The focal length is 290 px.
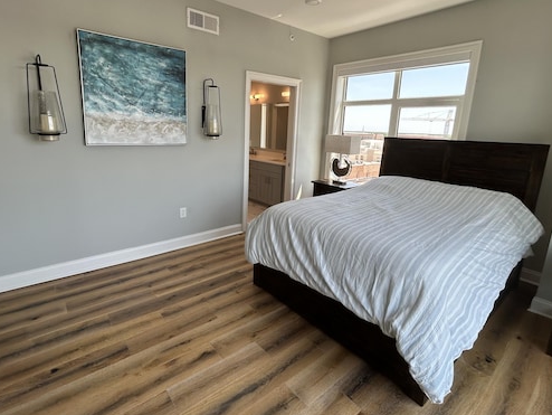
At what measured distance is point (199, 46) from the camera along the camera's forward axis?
2.90 m

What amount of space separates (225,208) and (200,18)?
6.95 feet

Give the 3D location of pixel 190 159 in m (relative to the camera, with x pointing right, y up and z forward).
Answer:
(-0.96, 0.55, 3.18)

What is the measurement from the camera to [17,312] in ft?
7.07

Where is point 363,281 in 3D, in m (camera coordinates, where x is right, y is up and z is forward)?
(0.50, -0.41, 1.74)

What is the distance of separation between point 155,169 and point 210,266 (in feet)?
3.77

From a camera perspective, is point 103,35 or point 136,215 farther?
point 136,215

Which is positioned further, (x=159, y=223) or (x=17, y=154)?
(x=159, y=223)

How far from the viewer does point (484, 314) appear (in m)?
1.71

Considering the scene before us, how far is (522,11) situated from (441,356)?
10.1ft

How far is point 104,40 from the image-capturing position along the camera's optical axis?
2343 mm

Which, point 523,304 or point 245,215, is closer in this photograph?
point 523,304

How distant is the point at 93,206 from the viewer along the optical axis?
2.67 meters

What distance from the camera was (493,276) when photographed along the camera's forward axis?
1852 mm

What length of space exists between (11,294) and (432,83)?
458 centimetres

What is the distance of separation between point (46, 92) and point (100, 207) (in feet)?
3.51

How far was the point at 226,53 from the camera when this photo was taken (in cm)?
311

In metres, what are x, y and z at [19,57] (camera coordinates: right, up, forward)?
(-1.95, 1.14, 2.05)

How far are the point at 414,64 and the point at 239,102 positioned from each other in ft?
6.79

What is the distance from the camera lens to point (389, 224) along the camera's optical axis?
2.15 meters

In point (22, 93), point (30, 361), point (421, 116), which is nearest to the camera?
point (30, 361)

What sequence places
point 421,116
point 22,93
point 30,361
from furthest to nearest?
point 421,116
point 22,93
point 30,361

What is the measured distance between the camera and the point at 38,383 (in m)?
1.63
